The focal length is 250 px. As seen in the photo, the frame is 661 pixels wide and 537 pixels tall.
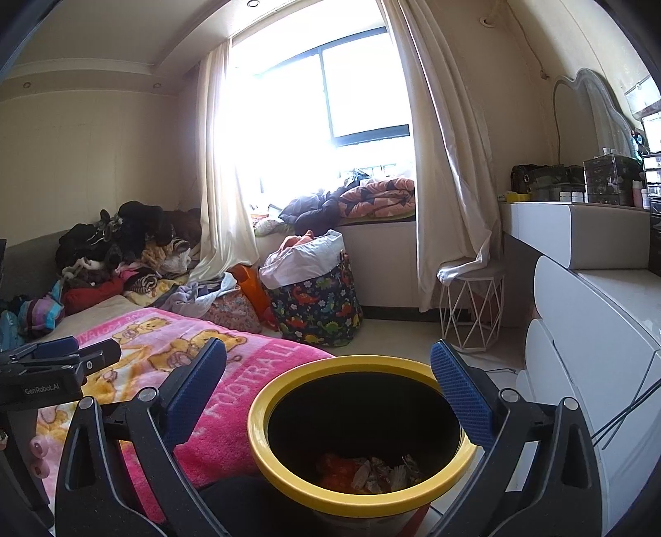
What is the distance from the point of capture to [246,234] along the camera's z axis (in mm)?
1874

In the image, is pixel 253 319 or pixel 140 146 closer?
pixel 253 319

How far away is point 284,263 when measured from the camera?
51.05 inches

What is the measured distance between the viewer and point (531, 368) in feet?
1.796

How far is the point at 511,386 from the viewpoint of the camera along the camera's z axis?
0.779 m

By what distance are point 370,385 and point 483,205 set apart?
1.082 m

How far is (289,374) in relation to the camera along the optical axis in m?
0.341

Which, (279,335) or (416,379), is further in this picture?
(279,335)

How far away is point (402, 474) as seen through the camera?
0.303m

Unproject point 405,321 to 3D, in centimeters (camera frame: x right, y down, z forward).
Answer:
(50.1, 32.7, 157.4)

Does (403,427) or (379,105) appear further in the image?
(379,105)

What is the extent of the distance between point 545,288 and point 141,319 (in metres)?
1.313

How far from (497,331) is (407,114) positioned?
1.876 meters

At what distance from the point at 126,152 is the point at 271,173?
1702 mm

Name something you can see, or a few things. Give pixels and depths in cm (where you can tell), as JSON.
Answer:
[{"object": "white dresser", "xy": [578, 313]}, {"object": "white wire stool", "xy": [471, 310]}, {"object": "dinosaur-print laundry basket", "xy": [317, 306], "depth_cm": 132.3}]

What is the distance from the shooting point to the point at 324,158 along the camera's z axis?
91.55 inches

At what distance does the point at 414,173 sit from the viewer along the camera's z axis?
1178 millimetres

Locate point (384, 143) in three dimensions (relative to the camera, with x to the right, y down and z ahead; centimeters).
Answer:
(50.2, -114.6, 202.7)
